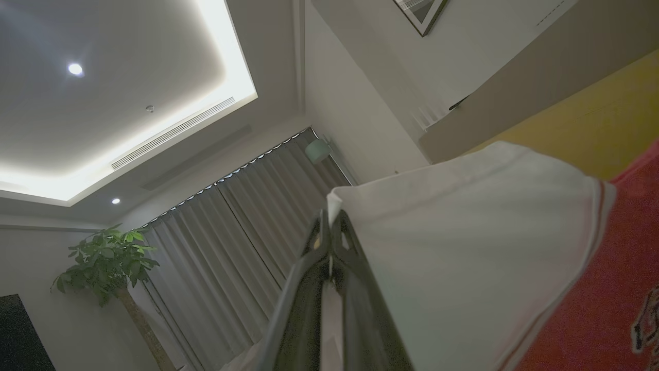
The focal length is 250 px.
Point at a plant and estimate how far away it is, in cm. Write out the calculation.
Position in the image: (113, 263)
Opposite edges: (87, 238), (119, 294)
Size in the image = √((119 - 87)² + (294 - 238)²) = 64 px
True size ≈ 63.1 cm
Distance from the camera = focal length × true size / size in the image = 250 × 63.1 / 64 = 246.5 cm
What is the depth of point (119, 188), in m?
2.69
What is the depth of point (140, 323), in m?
2.37
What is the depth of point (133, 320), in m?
2.38
